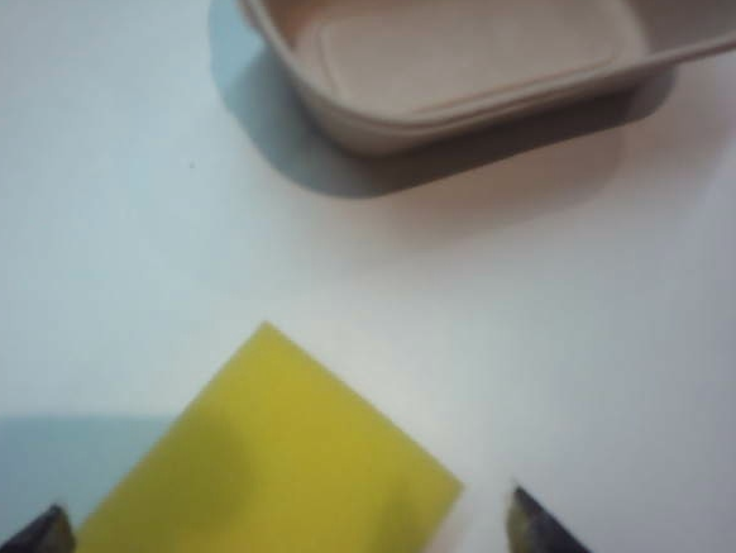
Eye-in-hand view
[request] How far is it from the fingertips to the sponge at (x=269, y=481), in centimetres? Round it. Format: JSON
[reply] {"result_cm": 5}
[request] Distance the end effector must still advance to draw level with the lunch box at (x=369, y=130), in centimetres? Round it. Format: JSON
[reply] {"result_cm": 11}
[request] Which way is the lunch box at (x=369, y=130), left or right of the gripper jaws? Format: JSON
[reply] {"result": "right"}
